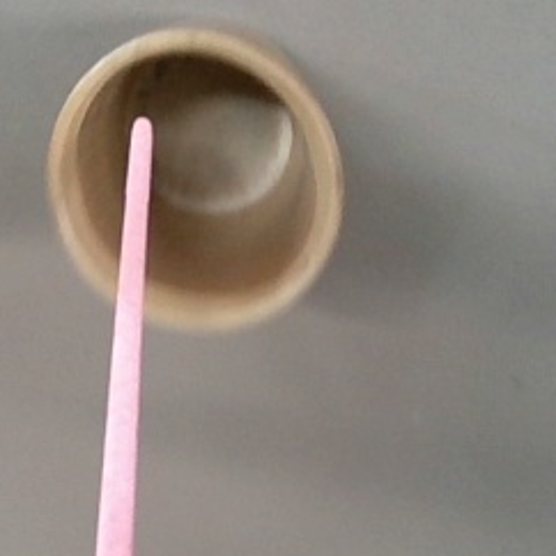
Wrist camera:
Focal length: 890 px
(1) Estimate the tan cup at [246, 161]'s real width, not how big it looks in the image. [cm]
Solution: roughly 8.1 cm
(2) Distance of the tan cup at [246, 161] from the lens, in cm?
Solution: roughly 35.4 cm
